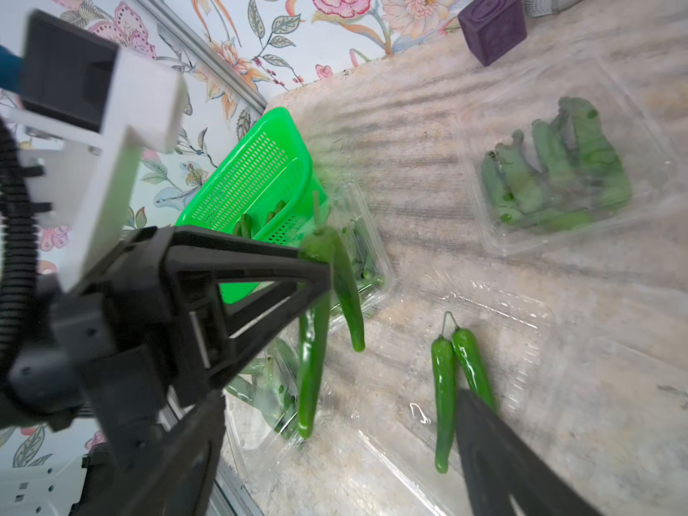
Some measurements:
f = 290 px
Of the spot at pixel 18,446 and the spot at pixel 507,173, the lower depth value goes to the spot at pixel 507,173.
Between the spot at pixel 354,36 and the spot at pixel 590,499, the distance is 656 millimeters.
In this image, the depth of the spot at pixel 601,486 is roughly 214 millimeters.
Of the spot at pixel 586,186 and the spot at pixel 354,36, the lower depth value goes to the spot at pixel 586,186.
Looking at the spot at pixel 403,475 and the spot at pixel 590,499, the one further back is the spot at pixel 403,475.
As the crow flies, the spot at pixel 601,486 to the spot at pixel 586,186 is 211 millimeters.
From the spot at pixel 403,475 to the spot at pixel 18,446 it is 790 millimeters.
